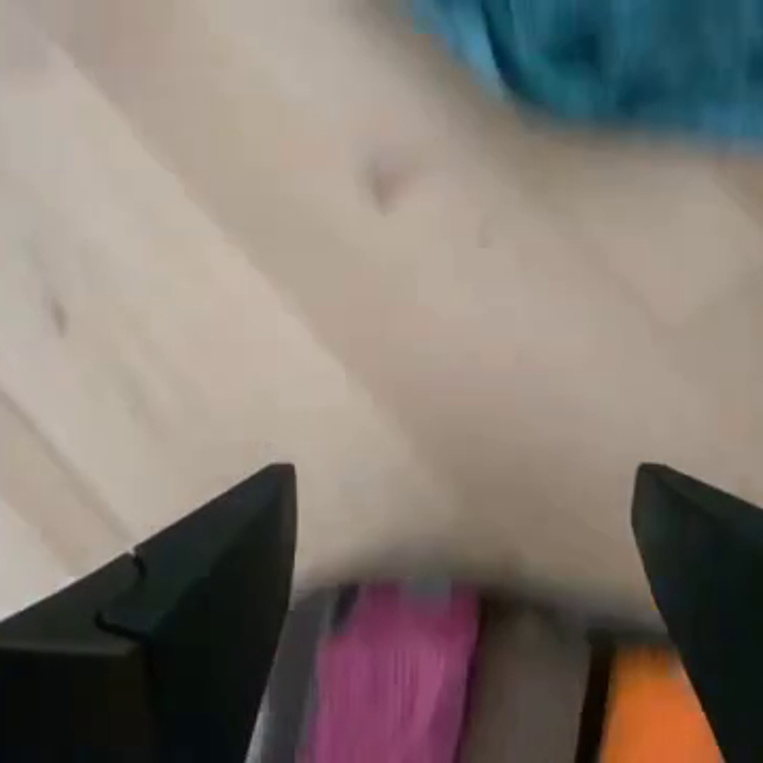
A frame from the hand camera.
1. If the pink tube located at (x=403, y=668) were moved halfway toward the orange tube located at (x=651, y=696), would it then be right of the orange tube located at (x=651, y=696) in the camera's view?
No
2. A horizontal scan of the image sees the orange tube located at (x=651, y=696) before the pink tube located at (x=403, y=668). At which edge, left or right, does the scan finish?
Left
